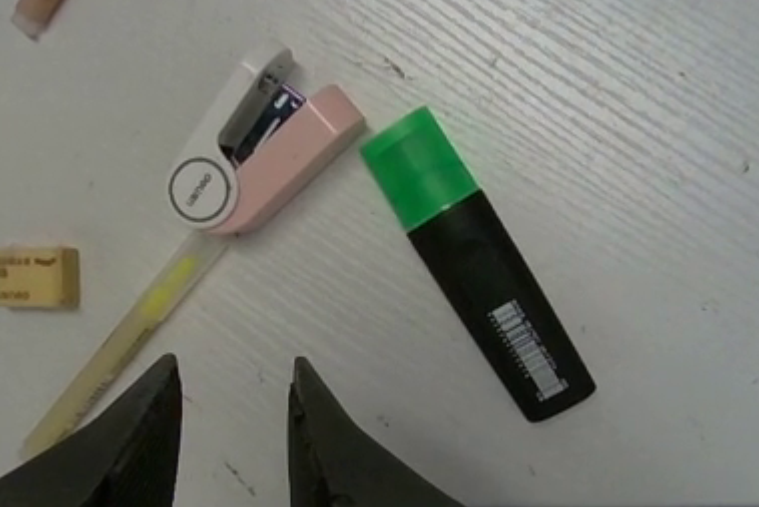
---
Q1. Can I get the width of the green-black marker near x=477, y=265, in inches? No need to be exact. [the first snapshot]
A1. 1 in

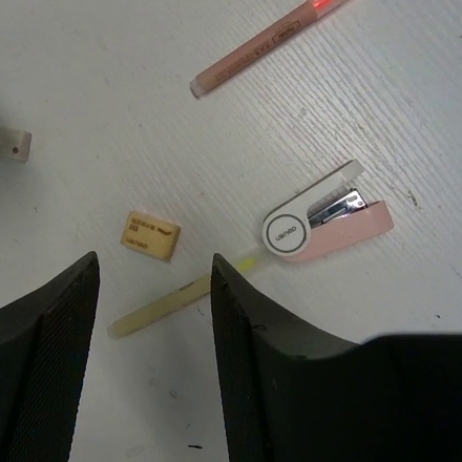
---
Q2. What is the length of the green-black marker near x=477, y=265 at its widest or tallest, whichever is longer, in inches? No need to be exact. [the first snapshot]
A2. 4 in

